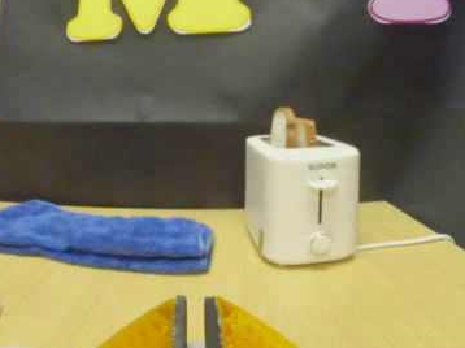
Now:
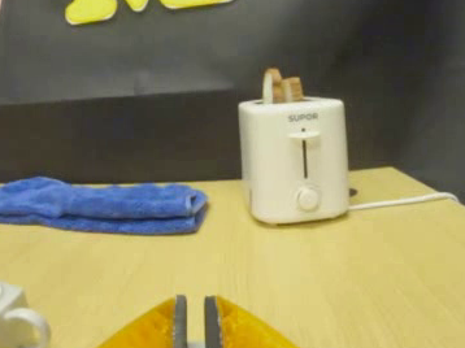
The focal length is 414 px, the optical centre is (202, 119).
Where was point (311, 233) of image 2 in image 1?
[319, 273]
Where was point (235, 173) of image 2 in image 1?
[237, 204]
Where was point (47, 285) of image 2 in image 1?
[71, 333]
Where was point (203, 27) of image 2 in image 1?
[211, 55]
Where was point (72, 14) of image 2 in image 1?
[73, 31]
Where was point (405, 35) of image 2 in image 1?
[412, 76]
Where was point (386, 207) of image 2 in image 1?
[388, 247]
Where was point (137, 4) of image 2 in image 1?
[143, 26]
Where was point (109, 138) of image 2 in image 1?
[107, 162]
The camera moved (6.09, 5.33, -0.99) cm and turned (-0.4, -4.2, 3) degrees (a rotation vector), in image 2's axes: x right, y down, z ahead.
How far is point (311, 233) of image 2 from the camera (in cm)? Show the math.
Same point in image 1: (319, 273)
Lens distortion: too large to triangulate
Depth ≈ 45.6 cm
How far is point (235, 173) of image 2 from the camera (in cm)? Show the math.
Same point in image 1: (237, 204)
Lens distortion: too large to triangulate
Depth ≈ 75.9 cm
